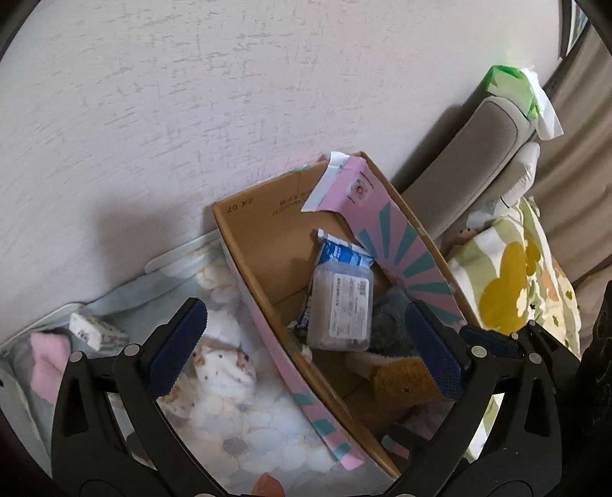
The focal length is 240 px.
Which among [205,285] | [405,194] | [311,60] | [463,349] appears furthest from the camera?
[405,194]

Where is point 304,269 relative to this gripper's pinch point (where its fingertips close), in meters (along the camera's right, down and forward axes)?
(0.000, -0.003, 0.146)

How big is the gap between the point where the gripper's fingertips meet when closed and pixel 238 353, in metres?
0.150

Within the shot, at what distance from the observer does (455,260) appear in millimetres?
503

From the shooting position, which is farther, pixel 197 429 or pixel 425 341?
pixel 197 429

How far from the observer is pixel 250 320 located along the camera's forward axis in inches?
9.65

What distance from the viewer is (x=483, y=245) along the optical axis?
463 millimetres

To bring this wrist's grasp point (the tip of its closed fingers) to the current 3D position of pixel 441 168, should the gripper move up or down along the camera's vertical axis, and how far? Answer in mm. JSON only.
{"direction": "up", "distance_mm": 153}

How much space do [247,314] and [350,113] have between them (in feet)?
0.736

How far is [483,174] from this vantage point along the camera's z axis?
0.261 meters

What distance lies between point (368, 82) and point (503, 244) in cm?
55.6

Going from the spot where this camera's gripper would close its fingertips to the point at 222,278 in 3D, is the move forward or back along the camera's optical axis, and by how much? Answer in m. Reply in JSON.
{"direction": "forward", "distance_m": 0.125}

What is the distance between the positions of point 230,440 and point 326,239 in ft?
0.874

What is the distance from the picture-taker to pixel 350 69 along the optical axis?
0.418ft

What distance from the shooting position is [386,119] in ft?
0.691

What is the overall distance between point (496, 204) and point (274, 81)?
0.614 meters

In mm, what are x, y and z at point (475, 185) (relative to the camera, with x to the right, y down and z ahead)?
(255, -85, 280)

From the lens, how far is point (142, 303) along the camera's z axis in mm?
211

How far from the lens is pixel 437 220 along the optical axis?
0.362 metres

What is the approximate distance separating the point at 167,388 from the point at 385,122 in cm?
27.1

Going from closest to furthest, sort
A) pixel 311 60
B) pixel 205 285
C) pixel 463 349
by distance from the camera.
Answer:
pixel 463 349 < pixel 311 60 < pixel 205 285

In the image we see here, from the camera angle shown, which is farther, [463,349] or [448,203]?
[448,203]

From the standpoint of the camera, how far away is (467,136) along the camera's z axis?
0.262 metres

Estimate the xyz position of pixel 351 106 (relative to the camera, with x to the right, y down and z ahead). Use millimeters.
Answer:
(37, -110, 166)

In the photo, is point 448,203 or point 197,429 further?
point 448,203

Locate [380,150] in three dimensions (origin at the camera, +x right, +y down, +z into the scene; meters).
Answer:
(0.093, -0.114, 0.265)

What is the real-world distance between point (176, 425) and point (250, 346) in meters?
0.140
